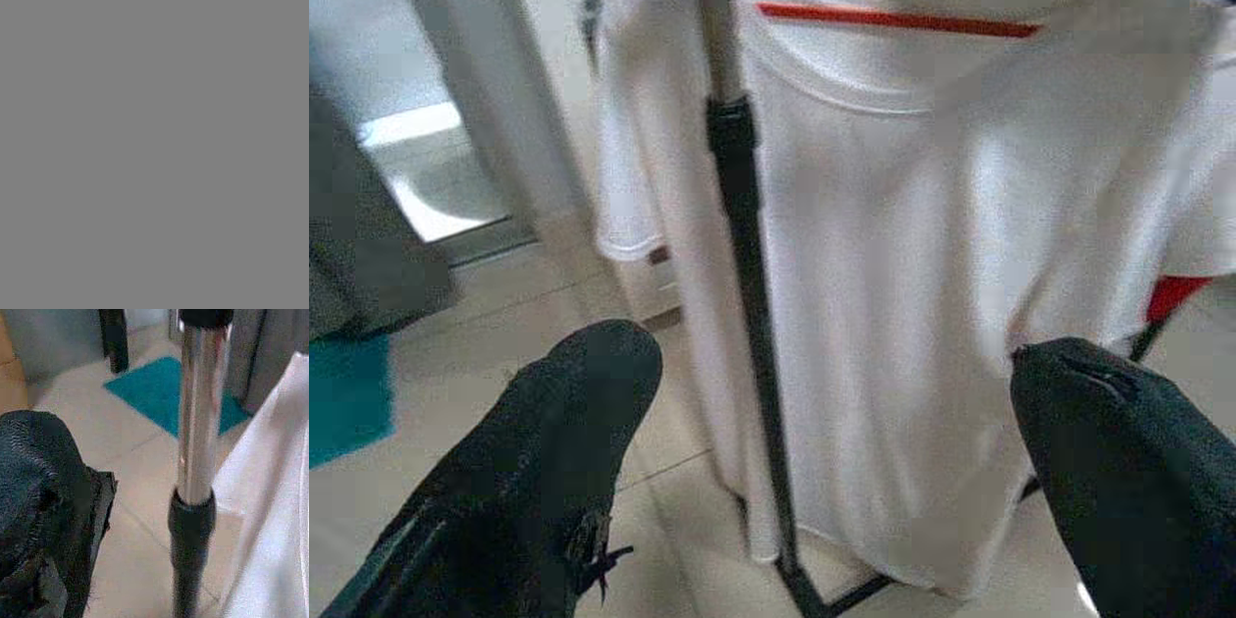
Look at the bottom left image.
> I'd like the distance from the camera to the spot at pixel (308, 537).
I'd say 23.7 centimetres.
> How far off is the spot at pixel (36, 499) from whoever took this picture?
It's about 7.7 centimetres away.
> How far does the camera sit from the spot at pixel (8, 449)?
The camera is 8.7 centimetres from the spot at pixel (8, 449).
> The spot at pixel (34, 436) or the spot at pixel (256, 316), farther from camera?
My answer is the spot at pixel (256, 316).
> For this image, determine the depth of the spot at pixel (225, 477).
Its depth is about 42.9 centimetres.
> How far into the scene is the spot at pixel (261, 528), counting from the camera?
33.2 centimetres from the camera.
